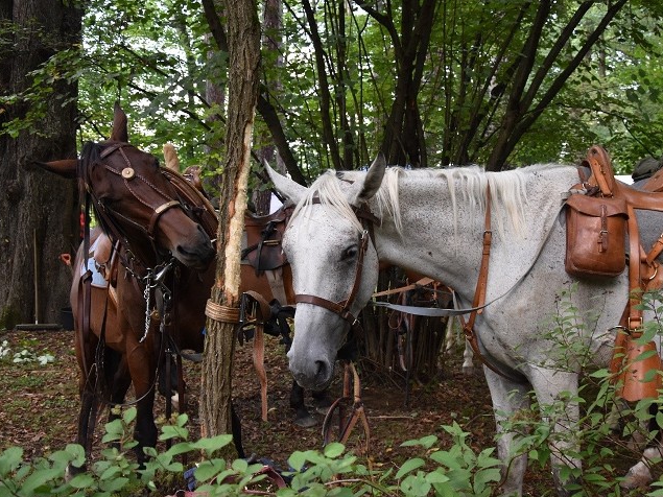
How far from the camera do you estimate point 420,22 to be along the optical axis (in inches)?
230

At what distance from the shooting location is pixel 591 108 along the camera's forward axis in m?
7.62

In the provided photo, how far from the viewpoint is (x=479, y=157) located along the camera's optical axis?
7.51 meters

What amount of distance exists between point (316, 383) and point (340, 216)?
0.72 metres

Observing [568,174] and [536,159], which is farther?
[536,159]

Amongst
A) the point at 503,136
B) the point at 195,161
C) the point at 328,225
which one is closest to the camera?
the point at 328,225

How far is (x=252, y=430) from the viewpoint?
6007 millimetres

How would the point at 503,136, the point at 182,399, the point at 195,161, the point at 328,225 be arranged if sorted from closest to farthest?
the point at 328,225, the point at 182,399, the point at 503,136, the point at 195,161

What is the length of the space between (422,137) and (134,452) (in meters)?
3.41

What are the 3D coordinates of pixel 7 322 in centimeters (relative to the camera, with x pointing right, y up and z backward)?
(-434, -99, -1006)

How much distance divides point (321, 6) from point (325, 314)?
4.60 metres

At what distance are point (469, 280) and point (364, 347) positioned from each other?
129 inches

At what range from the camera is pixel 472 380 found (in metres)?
7.08

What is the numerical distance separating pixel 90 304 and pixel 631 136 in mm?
6044

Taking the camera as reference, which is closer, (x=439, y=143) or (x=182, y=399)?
(x=182, y=399)

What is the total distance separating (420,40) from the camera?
19.3ft

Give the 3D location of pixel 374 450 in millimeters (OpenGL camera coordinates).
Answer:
(315, -1484, -5393)

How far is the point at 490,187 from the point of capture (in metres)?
3.48

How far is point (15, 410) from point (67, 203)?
13.2 ft

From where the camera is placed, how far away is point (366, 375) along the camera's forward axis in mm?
6733

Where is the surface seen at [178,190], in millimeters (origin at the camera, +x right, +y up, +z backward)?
(-890, 336, -4336)

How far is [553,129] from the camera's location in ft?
25.7

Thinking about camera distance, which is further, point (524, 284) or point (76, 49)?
point (76, 49)
